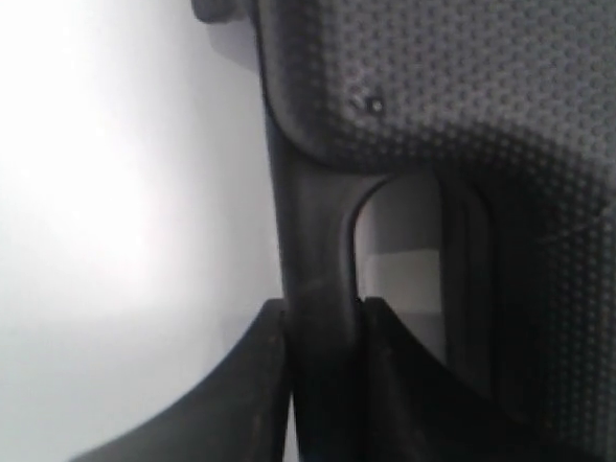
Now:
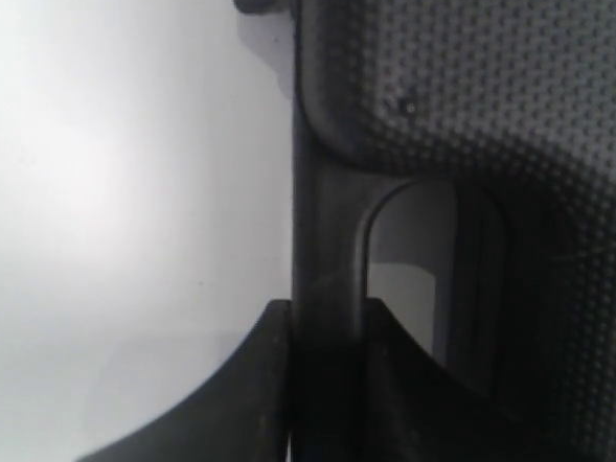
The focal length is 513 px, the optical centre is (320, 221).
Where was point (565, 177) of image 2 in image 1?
moved
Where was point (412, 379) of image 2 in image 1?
on the gripper
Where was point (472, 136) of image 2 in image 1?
moved
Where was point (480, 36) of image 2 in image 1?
moved
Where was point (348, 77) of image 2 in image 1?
moved
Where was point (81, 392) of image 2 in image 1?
out of view
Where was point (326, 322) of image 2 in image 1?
moved
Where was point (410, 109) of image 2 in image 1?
moved
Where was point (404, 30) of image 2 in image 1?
moved
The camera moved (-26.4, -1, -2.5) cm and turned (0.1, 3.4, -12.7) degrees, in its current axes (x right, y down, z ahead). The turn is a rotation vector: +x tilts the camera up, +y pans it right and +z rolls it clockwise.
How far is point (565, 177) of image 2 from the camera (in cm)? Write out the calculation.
In image 1: it moved, so can't triangulate
Estimated depth ≈ 8.3 cm
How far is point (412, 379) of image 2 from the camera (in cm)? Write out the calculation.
In image 1: it moves with the camera, so can't triangulate
Estimated depth ≈ 8.1 cm
